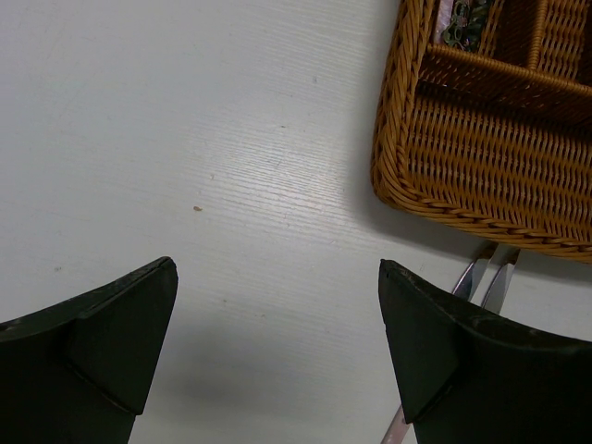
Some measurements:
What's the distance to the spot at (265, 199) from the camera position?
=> Maybe 0.310 metres.
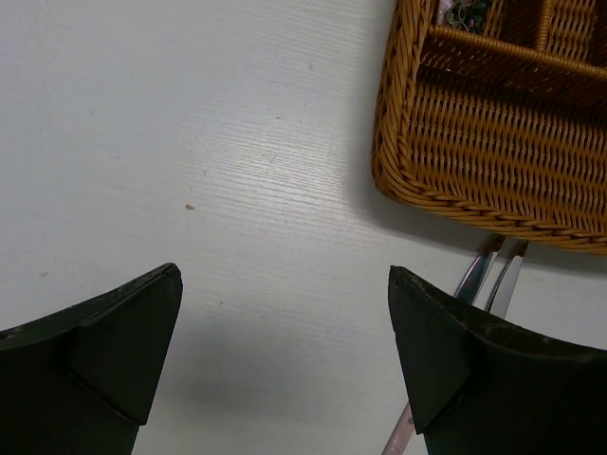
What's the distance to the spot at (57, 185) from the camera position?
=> Maybe 0.286 metres.
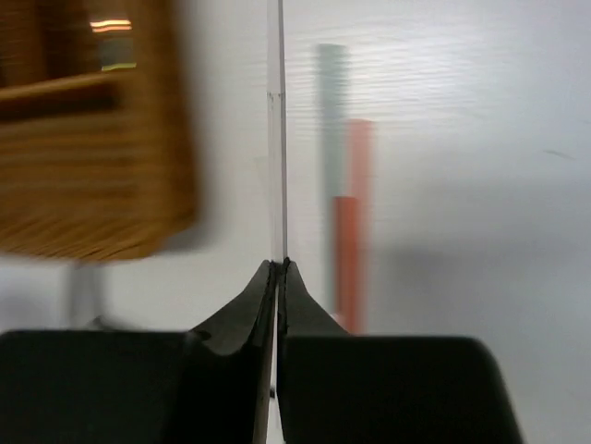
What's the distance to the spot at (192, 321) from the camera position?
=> Maybe 0.353 metres.
